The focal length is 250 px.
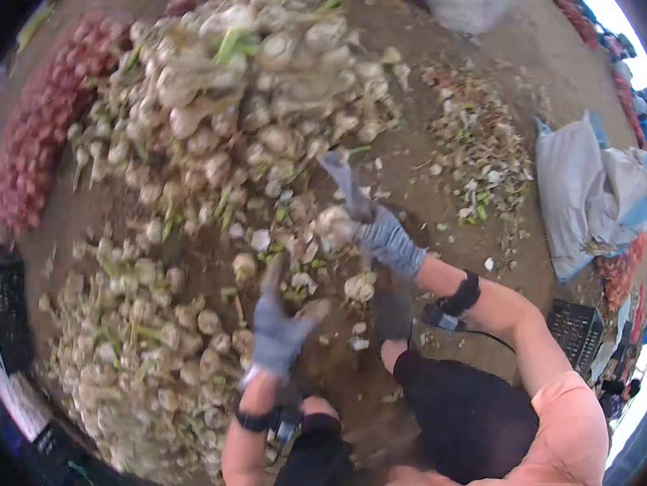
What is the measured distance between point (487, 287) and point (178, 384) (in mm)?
601

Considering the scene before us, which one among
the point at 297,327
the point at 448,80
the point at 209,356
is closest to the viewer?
the point at 297,327

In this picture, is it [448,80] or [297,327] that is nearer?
[297,327]

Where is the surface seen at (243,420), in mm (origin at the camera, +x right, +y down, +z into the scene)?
(-111, 239, 261)

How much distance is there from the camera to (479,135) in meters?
0.477

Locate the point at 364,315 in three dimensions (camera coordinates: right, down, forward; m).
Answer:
(0.090, 0.160, 0.527)

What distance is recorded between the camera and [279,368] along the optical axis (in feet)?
0.902

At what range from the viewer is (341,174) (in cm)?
31.2

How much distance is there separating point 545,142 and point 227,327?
108.9 centimetres

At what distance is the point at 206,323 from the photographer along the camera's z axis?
1.463 ft

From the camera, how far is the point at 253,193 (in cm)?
46.9

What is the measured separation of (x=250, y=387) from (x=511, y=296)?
1.241ft

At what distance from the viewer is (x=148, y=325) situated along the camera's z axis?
0.383 meters

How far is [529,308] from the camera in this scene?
26.0 cm

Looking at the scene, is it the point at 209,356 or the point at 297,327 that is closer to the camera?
the point at 297,327

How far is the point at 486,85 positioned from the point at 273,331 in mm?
792

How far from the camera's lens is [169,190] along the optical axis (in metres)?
0.425

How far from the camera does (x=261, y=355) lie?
0.281 metres

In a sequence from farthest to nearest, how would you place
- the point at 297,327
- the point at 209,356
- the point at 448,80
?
the point at 448,80, the point at 209,356, the point at 297,327

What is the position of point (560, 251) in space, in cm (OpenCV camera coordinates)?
(79.8, 2.6, 54.9)

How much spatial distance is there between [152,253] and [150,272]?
97 millimetres

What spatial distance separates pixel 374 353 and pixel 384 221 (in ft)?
1.118
